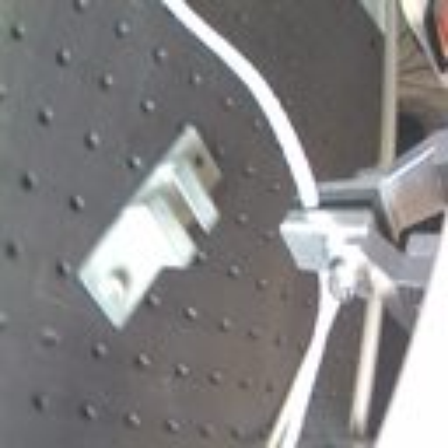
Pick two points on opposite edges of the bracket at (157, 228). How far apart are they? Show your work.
True size ≈ 3.6 cm
Opposite edges: (128, 205), (193, 257)
Size in pixels = √((193 - 128)² + (257 - 205)²) = 83 px
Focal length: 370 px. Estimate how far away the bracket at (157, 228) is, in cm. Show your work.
Depth = focal length × true size / size in pixels = 370 × 3.6 / 83 = 16.0 cm
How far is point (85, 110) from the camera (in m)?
0.167
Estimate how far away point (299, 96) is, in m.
0.259
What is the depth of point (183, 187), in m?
0.169
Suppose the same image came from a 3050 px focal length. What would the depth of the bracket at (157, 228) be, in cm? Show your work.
Depth = focal length × true size / size in pixels = 3050 × 3.6 / 83 = 132.3 cm
